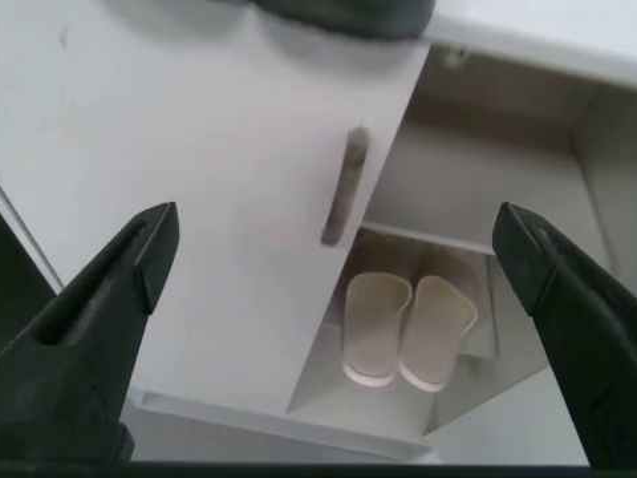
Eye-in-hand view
How much extra depth does pixel x=315, y=396 have over pixel x=365, y=333? Give it in m. Return JSON.
Answer:
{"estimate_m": 0.149}
Which of the white slippers at x=410, y=329 and pixel x=396, y=404 is the camera farther from? Return JSON.
Answer:
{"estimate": "pixel x=396, y=404"}
Of pixel x=417, y=299 and pixel x=478, y=227, is the latter farther from the camera? Return JSON.
Answer:
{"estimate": false}
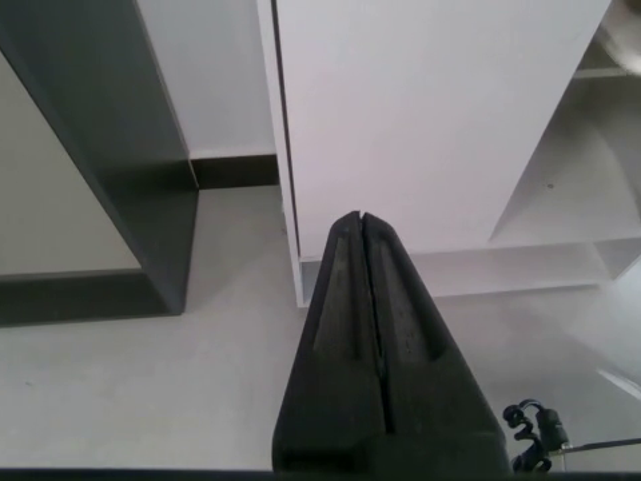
Which of pixel x=112, y=124 and the floor at x=167, y=388 is the camera farther from? Return JSON.
Answer:
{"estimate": "floor at x=167, y=388"}
Of pixel x=200, y=389 and pixel x=128, y=255, is the latter farther from the camera? Return JSON.
Answer:
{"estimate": false}
